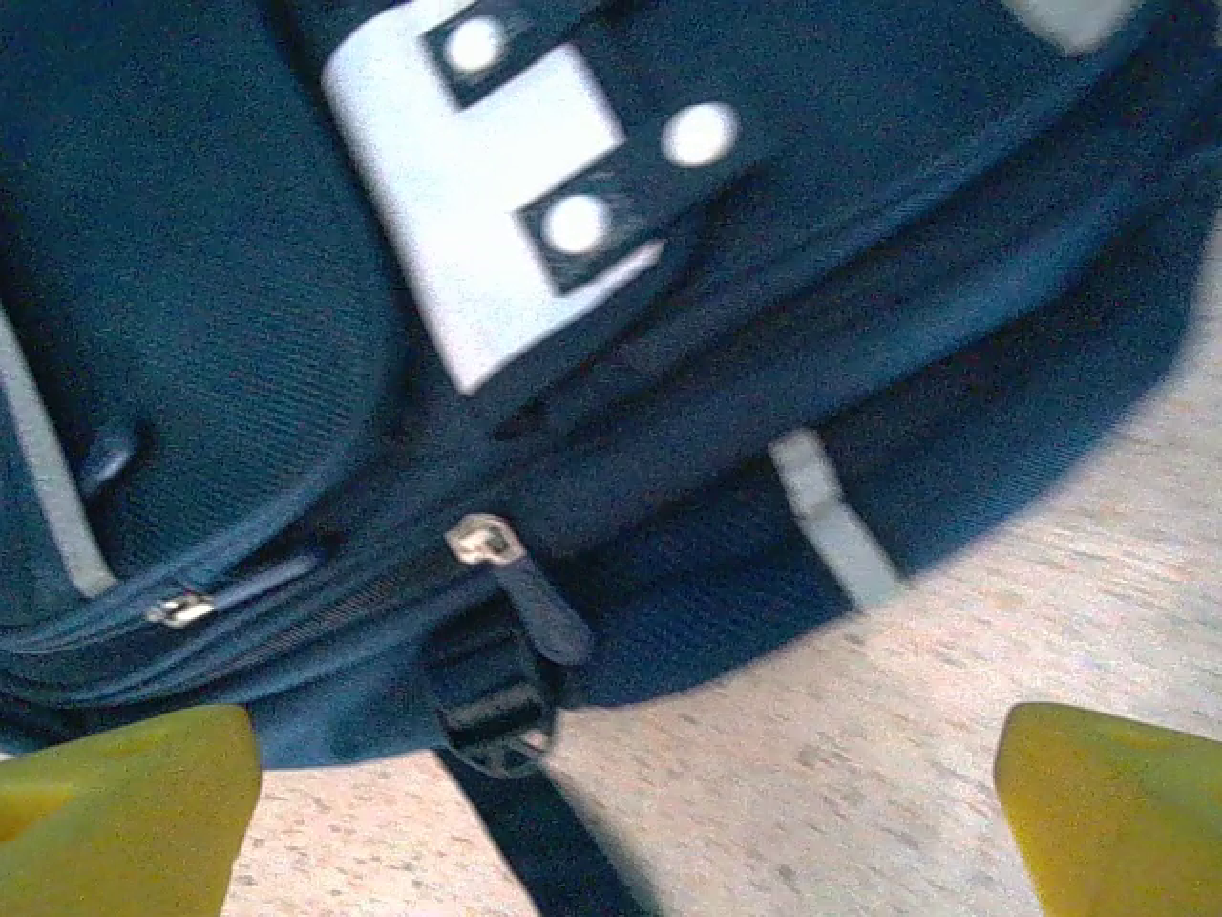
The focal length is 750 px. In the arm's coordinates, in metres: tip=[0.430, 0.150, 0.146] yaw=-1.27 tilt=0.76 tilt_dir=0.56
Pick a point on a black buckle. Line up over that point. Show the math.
Black buckle: pixel (493, 713)
Spot straight below the gripper: (735, 700)
Error right in the picture ≈ -0.054 m
Error up in the picture ≈ -0.001 m
Picture right, in the arm's axes = (cos(yaw), sin(yaw)) = (cos(-1.27), sin(-1.27)) = (0.296, -0.955)
Picture up, in the arm's axes = (-sin(yaw), cos(yaw)) = (0.955, 0.296)
Move = error right * picture right + error up * picture up = -0.054 * (0.296, -0.955) + (-0.001) * (0.955, 0.296) = (-0.017, 0.051) m
Goal = tip + move = (0.430, 0.150) + (-0.017, 0.051) = (0.413, 0.201) m
Distance to move = sqrt((-0.017)^2 + 0.051^2) = 0.054 m
Lined up before moving (within 0.02 m)? 0.054 >= 0.02, so no
